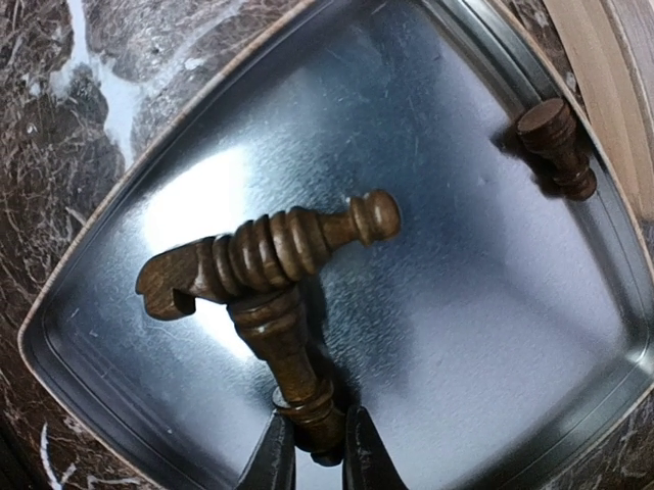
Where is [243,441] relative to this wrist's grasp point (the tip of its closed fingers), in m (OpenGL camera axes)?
(-0.024, -0.011, -0.006)

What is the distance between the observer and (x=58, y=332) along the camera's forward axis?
0.091 m

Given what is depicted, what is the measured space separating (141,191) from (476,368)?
0.350 ft

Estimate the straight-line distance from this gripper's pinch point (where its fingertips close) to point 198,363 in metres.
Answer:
0.039

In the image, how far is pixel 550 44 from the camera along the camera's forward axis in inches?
2.97

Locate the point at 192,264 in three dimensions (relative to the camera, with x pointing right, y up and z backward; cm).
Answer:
(-2.8, -0.4, -7.5)

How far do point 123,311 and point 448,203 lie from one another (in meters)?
0.095

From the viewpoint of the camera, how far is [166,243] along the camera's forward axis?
0.086 meters

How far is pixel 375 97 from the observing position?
0.079 m

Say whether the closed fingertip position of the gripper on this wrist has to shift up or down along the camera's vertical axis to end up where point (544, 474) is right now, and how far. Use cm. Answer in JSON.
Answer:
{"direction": "down", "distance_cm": 3.7}

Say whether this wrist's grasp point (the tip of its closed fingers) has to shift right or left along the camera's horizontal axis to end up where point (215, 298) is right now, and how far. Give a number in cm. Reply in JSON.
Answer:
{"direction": "left", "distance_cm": 2.3}

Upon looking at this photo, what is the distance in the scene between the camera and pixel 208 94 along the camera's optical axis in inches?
2.97

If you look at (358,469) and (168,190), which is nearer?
(358,469)

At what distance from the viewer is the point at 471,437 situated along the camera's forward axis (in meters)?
0.099

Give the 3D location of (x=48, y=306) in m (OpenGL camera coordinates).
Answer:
(-0.085, -0.019, -0.087)

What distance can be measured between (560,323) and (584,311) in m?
0.010

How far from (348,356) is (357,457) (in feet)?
0.101

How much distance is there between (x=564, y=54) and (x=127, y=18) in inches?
5.05

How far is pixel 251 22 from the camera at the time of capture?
77 millimetres

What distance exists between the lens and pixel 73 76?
0.078m

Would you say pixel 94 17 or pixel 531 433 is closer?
pixel 94 17

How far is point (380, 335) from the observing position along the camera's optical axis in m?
0.091

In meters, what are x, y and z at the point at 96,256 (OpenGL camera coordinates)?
(-0.062, -0.003, -0.085)

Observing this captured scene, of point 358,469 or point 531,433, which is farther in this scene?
point 531,433

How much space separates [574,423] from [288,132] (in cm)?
14.3
